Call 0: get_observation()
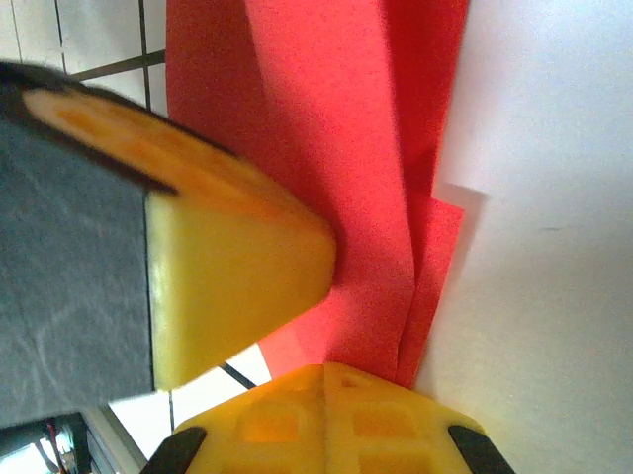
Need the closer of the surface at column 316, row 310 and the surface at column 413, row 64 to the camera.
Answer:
Between the surface at column 316, row 310 and the surface at column 413, row 64, the one closer to the camera is the surface at column 413, row 64.
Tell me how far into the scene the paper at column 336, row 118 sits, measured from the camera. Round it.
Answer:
Along the camera's viewing axis, the paper at column 336, row 118 is 8 cm out.
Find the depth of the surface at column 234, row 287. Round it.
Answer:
The camera sees the surface at column 234, row 287 at a depth of 7 cm.
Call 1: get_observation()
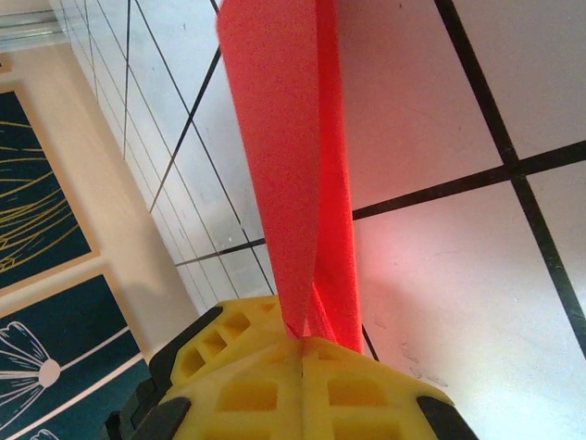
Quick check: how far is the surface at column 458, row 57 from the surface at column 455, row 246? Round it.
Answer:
The estimated distance from the surface at column 455, row 246 to the surface at column 458, row 57 is 5 cm.
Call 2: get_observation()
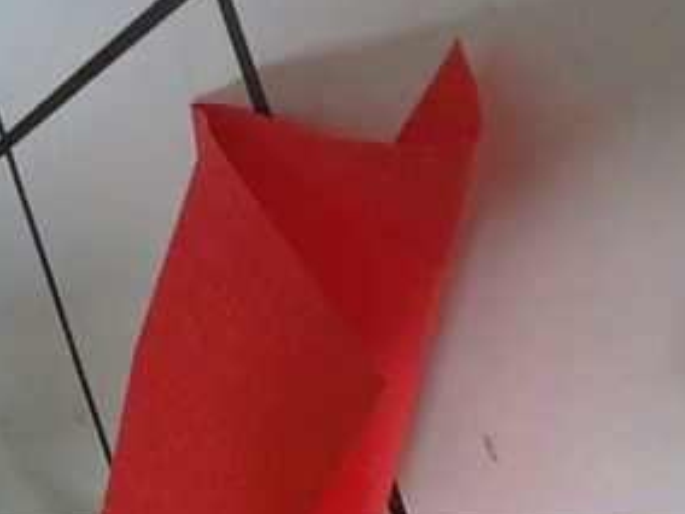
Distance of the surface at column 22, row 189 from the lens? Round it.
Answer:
The camera sees the surface at column 22, row 189 at a depth of 23 cm.
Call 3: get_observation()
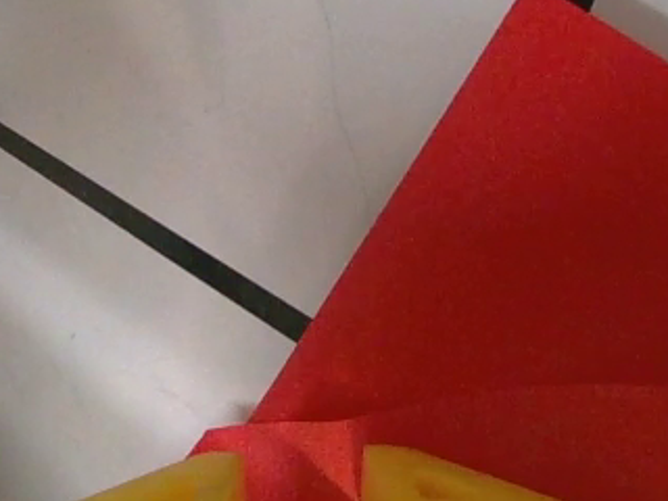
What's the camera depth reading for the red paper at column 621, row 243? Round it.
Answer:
The camera sees the red paper at column 621, row 243 at a depth of 8 cm.
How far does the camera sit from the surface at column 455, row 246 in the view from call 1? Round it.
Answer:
Looking through the camera, the surface at column 455, row 246 in the view from call 1 is about 11 cm away.
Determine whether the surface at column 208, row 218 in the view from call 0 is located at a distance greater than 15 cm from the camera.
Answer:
no
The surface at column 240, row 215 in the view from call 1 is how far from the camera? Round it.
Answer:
The surface at column 240, row 215 in the view from call 1 sits 26 cm from the camera.
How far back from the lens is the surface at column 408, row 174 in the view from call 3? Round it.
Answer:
Relative to the camera, the surface at column 408, row 174 in the view from call 3 sits at a depth of 9 cm.
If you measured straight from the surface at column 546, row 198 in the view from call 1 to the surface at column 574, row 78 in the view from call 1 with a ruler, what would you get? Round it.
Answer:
A straight line from the surface at column 546, row 198 in the view from call 1 to the surface at column 574, row 78 in the view from call 1 would be 3 cm long.
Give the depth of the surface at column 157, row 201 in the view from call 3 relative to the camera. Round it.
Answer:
The range from the camera to the surface at column 157, row 201 in the view from call 3 is 11 cm.
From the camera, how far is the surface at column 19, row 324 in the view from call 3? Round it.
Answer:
Measured from the camera, the surface at column 19, row 324 in the view from call 3 is 13 cm away.
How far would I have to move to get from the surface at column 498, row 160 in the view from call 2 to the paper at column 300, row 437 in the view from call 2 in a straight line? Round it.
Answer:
The 3D distance between the surface at column 498, row 160 in the view from call 2 and the paper at column 300, row 437 in the view from call 2 comes to 5 cm.
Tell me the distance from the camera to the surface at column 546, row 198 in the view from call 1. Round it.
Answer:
Measured from the camera, the surface at column 546, row 198 in the view from call 1 is 8 cm away.
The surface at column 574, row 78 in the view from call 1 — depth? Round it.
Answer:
From where the picture was taken, the surface at column 574, row 78 in the view from call 1 is about 7 cm away.
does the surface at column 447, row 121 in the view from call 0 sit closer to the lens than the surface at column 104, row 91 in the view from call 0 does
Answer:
yes
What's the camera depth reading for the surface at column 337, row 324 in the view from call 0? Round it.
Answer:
Judging by eye, the surface at column 337, row 324 in the view from call 0 is 9 cm from the camera.
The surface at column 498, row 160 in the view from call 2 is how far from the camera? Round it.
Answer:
Looking through the camera, the surface at column 498, row 160 in the view from call 2 is about 13 cm away.
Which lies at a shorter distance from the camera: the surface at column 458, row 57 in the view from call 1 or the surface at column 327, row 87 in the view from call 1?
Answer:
Of the surface at column 458, row 57 in the view from call 1 and the surface at column 327, row 87 in the view from call 1, nearest the camera position is the surface at column 458, row 57 in the view from call 1.
